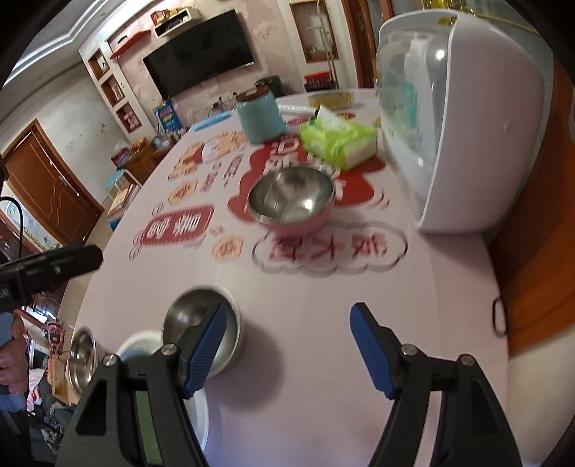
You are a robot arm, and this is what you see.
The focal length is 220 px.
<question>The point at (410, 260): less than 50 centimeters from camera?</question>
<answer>Yes</answer>
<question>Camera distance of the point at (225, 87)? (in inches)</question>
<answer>Around 67.1 inches</answer>
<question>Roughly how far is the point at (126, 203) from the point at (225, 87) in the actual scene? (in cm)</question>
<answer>Around 150.2 centimeters</answer>
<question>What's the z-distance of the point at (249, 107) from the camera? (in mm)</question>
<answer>Around 447 millimeters</answer>
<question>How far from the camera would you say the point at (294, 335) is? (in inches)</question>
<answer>Around 9.7 inches</answer>
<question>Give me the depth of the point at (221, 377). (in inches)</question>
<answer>Around 9.1 inches</answer>
